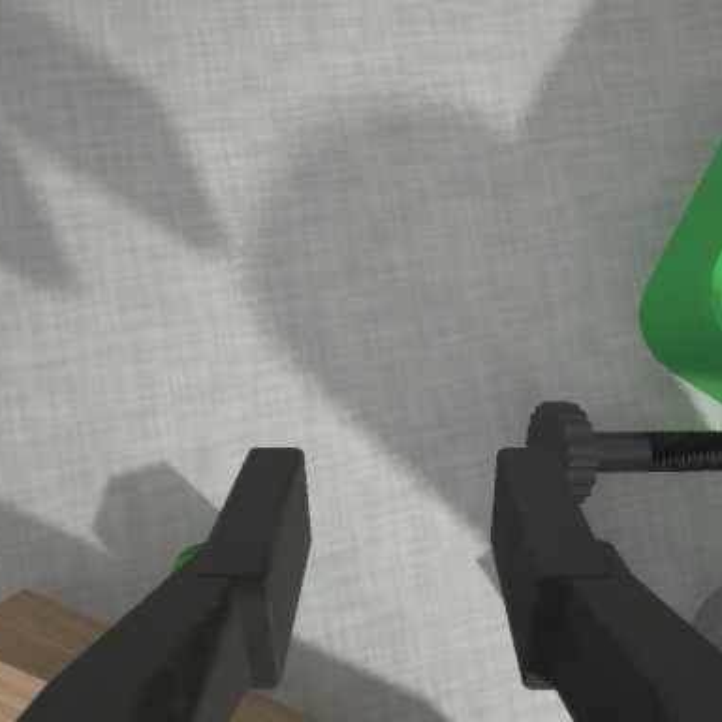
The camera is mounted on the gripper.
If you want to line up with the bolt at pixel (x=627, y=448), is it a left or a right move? right
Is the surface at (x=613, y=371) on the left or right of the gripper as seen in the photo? right
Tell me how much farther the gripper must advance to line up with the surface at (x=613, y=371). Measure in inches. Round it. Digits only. 3
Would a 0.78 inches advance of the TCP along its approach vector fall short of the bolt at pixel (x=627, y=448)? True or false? True.
